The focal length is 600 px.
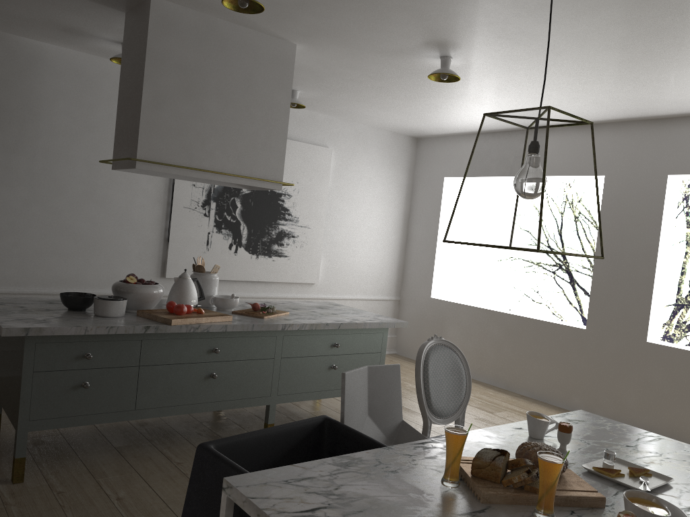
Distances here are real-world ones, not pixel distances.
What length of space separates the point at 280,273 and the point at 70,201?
1.92 m

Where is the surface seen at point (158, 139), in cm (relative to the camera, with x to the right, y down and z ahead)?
(-99, -63, 317)

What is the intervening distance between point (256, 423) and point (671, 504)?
271 cm

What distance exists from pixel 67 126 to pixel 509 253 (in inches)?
162

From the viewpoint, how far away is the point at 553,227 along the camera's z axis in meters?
5.63

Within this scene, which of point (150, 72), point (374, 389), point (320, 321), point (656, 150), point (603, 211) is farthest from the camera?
point (603, 211)

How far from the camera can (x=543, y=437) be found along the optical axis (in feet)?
7.24

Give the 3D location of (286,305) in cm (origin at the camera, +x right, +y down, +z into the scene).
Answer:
(-40, 33, 410)

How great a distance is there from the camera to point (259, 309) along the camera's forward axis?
3.62 meters

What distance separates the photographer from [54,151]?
170 inches

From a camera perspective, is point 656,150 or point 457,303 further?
point 457,303

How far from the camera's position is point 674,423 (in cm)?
431

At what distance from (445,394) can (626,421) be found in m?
2.57

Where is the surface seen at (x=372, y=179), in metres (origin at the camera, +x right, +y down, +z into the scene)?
(0.28, -0.82, 6.19)

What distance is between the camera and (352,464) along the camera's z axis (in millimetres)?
1777

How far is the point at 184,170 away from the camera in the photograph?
3276 millimetres

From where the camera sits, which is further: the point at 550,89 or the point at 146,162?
the point at 550,89

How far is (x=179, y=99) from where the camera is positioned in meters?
3.22

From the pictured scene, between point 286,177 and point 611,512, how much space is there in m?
4.31

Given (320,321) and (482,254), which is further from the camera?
(482,254)

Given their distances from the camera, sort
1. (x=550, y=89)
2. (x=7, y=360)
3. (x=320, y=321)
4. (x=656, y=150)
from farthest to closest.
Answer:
(x=656, y=150) → (x=550, y=89) → (x=320, y=321) → (x=7, y=360)

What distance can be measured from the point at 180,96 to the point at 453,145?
11.6 feet

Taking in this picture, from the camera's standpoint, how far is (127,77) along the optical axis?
3.31 meters
